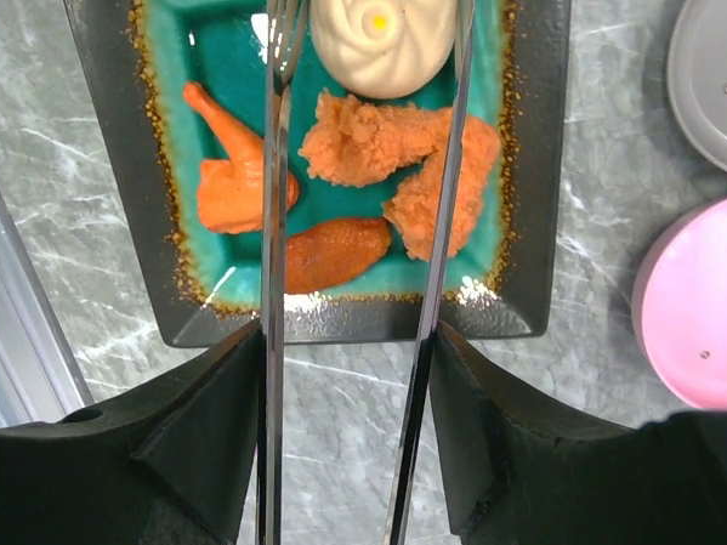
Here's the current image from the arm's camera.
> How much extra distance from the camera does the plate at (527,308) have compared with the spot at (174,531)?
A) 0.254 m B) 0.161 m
B
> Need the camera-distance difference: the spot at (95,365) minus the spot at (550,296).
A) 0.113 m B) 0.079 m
B
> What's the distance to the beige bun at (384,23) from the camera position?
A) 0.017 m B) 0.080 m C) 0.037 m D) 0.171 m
D
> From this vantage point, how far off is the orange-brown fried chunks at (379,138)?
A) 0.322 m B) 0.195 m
B
